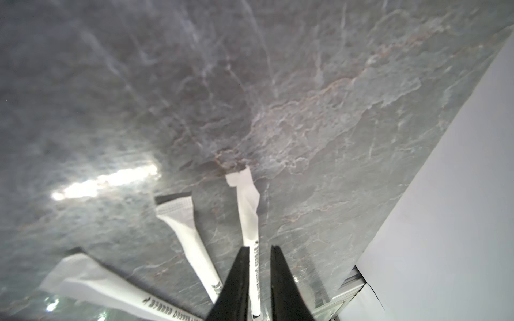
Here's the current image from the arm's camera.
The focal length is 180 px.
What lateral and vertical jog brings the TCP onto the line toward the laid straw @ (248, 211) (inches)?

0.2 to the left, 0.9 up

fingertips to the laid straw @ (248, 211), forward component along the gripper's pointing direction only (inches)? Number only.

0.3

